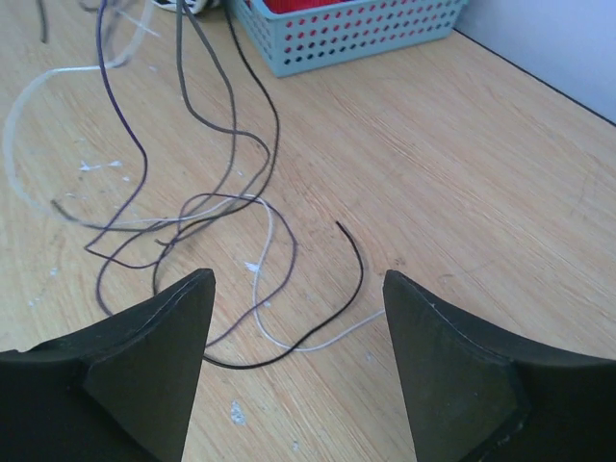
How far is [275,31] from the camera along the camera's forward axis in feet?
1.314

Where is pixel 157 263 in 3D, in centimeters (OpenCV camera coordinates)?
(-13.2, 2.6, 32.5)

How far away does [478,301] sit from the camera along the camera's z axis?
0.325 m

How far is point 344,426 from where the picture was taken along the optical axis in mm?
268

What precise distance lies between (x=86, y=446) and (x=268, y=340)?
0.235 meters

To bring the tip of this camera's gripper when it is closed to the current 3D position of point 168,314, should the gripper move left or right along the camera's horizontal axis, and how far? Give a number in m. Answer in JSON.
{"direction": "left", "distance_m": 0.031}

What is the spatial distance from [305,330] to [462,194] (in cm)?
21.5

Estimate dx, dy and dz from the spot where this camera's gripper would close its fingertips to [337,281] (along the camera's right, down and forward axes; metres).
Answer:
(0.029, 0.024, 0.178)

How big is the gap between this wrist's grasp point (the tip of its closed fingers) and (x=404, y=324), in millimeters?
46

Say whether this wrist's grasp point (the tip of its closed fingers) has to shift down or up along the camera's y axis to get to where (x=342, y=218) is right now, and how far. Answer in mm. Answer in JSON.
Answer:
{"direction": "up", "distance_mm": 32}

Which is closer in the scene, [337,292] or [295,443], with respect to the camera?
[295,443]

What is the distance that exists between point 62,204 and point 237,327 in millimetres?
206

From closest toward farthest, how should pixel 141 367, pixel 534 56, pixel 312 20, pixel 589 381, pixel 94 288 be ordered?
pixel 589 381 → pixel 141 367 → pixel 94 288 → pixel 312 20 → pixel 534 56

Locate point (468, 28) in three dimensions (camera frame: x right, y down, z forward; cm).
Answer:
(23.9, -31.0, 56.6)

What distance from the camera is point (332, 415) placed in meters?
0.272

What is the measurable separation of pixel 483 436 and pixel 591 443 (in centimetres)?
2.5

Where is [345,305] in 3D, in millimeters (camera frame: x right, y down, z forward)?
(29, 60, 315)

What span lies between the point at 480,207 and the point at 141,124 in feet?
1.206

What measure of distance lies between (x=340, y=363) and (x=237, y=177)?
0.665ft

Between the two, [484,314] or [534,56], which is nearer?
[484,314]

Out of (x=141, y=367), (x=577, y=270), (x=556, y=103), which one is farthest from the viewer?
(x=556, y=103)

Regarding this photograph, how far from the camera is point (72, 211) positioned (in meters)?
0.345

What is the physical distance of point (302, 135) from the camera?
414 millimetres

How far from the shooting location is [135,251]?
329 millimetres

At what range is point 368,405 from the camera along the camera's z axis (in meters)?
0.277

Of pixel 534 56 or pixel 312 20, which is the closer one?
pixel 312 20

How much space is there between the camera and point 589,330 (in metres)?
0.318
